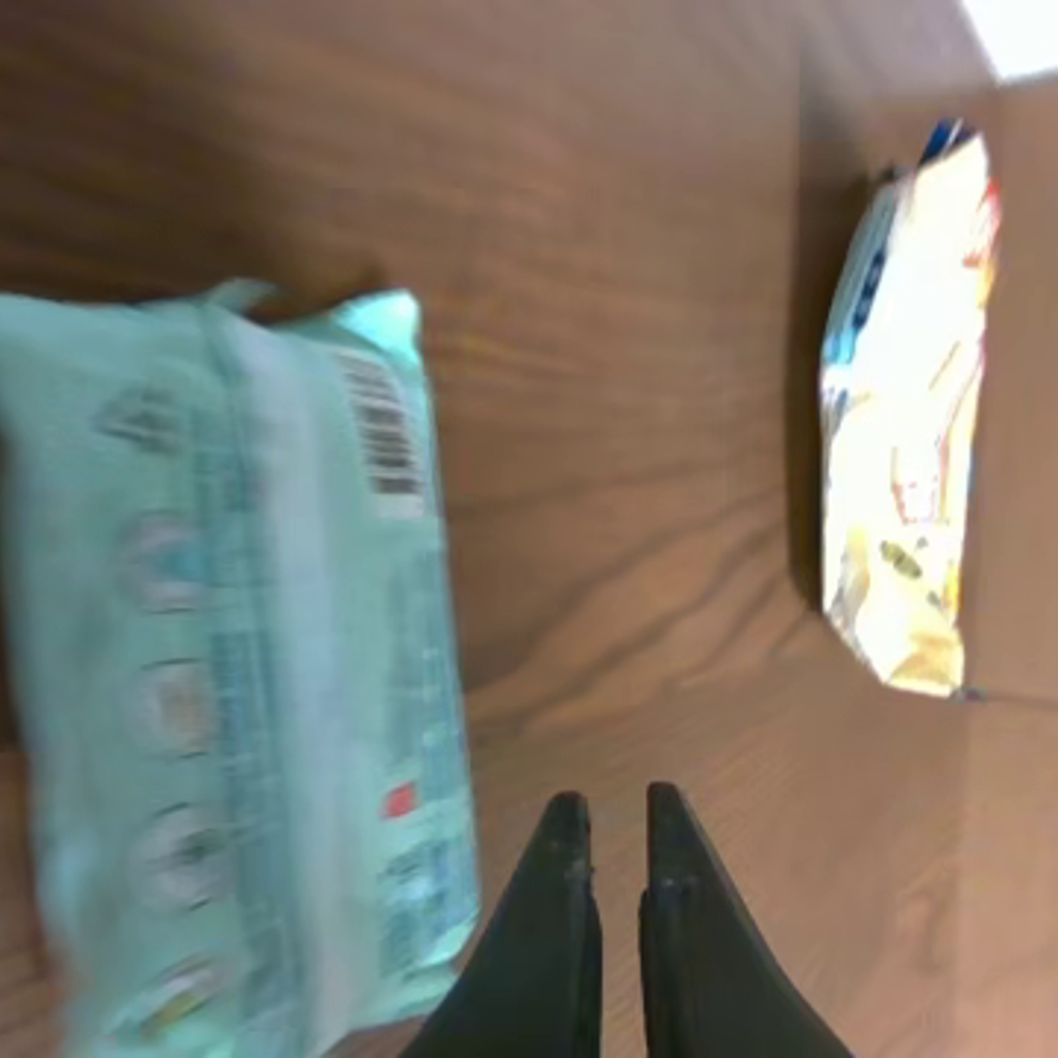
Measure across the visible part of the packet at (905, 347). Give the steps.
Actual size ≈ 18.8 cm
Opposite edges: (880, 678), (920, 162)
Size in pixels = √((920 - 880)² + (678 - 162)²) = 518 px
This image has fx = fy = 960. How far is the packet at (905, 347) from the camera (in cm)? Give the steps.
Depth = focal length · actual size / size in pixels = 960 · 18.8 / 518 = 34.8 cm
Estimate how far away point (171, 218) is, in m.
0.148
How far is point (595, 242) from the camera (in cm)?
24.6
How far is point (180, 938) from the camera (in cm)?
12.3
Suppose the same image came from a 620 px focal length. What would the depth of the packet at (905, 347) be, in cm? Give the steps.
Depth = focal length · actual size / size in pixels = 620 · 18.8 / 518 = 22.5 cm
